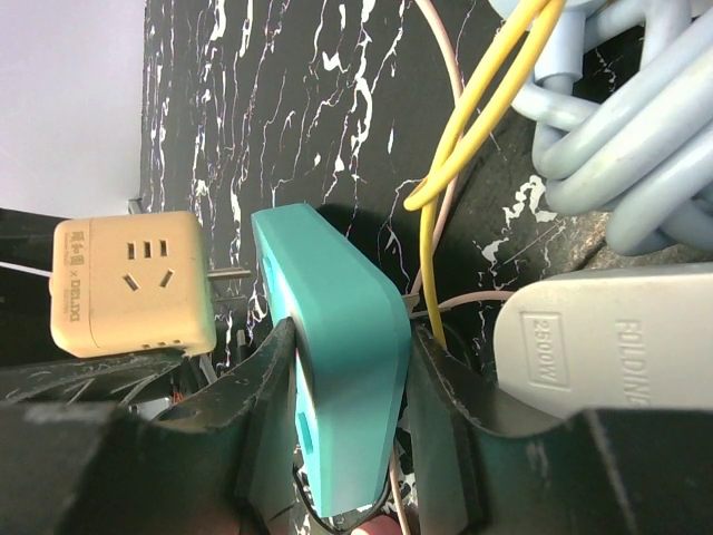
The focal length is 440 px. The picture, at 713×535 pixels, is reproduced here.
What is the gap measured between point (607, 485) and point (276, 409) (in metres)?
0.07

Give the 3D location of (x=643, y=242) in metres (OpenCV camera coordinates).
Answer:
(0.051, -0.005, 0.078)

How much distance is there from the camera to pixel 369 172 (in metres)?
0.20

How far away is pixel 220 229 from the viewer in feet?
1.19

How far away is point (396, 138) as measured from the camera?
18.1 centimetres

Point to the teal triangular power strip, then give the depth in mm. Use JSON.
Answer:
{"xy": [335, 336], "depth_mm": 120}

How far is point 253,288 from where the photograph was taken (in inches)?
12.52

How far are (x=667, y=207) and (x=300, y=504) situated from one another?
11.52 inches

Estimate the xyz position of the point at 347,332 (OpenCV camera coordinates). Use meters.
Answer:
(-0.004, 0.017, 0.121)

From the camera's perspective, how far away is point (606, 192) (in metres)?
0.07

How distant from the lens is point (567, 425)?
3.6 centimetres

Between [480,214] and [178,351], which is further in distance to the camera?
[178,351]

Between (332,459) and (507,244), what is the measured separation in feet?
0.32

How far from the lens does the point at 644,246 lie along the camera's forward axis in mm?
80

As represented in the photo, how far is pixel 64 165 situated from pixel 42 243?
0.49 m

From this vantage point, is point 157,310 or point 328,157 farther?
point 328,157

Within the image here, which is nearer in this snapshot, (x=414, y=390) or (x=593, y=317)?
(x=593, y=317)

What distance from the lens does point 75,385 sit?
187 millimetres
